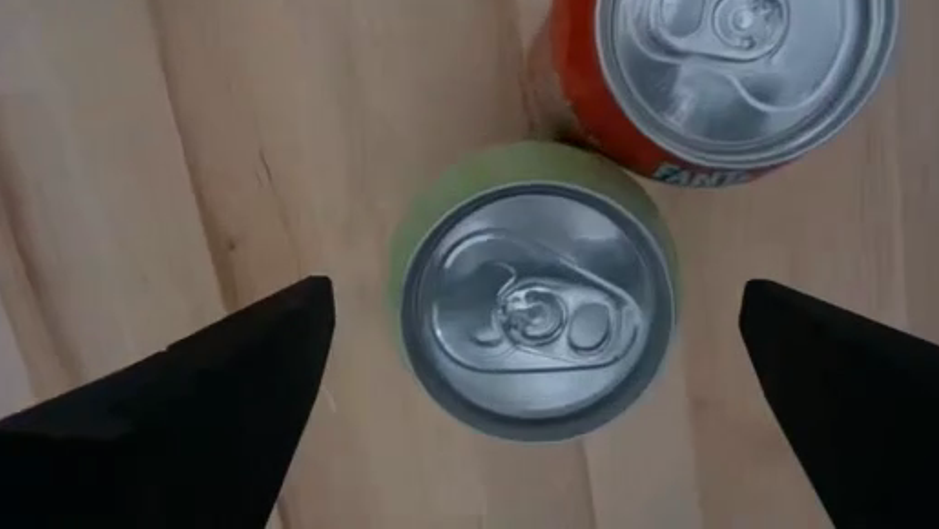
Input: In the camera view, which horizontal direction from the red strawberry Fanta can at pixel (726,20) is the gripper in?
Output: Left.
Input: With respect to the red strawberry Fanta can at pixel (726,20), what is the relative position of the lime-green can at pixel (531,311) along the camera's left/right, up/down and forward/back axes? (in metres) Round it.
Output: 0.03 metres to the left, 0.05 metres down, 0.01 metres forward.
